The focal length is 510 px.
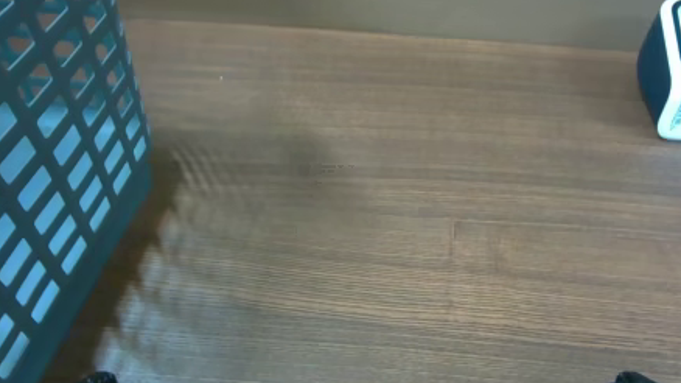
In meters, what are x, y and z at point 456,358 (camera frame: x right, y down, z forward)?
(0.080, 0.115, 0.337)

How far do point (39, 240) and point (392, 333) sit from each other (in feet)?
0.761

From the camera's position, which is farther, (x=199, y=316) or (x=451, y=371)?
(x=199, y=316)

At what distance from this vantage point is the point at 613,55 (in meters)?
0.571

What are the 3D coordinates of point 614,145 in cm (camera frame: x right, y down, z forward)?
(26.4, -4.4, 47.1)

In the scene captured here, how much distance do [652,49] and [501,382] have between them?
374 mm

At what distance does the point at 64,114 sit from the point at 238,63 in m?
0.289

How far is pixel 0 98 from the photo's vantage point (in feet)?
0.856

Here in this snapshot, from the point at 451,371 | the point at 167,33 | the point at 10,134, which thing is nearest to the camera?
the point at 10,134

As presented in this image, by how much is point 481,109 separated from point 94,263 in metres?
0.378

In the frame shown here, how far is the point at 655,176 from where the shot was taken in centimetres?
44.2

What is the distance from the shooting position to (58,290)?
0.336 metres

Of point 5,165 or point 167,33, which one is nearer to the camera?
point 5,165

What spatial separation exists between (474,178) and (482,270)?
0.099m

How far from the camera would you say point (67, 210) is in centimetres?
33.0

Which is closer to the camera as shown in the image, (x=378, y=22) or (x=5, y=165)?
(x=5, y=165)

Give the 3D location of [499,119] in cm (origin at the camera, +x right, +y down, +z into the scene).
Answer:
(16.1, -7.2, 50.3)

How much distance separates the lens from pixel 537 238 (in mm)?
402

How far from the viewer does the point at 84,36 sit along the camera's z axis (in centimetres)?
32.3

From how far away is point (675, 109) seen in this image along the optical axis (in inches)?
17.72

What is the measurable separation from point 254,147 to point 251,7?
0.222m

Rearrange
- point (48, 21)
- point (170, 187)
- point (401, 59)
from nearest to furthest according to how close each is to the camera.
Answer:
point (48, 21) → point (170, 187) → point (401, 59)

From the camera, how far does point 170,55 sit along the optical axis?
0.599 meters
